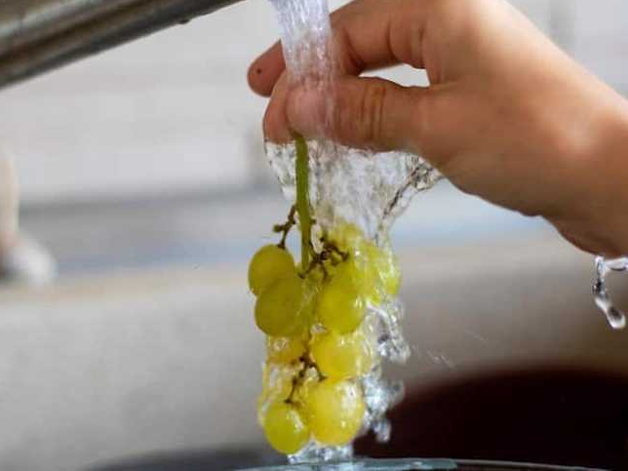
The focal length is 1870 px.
how long is the thing, the bunch of green grapes at (318, 326)
Roughly is fine. Answer in a sentence.
A ruler laid along the bunch of green grapes at (318, 326) would read about 107 millimetres.
How far should the jaws open to grab the single green grape at (335, 411)? Roughly is fine. Answer in a sentence.
The single green grape at (335, 411) is roughly 20 millimetres across.
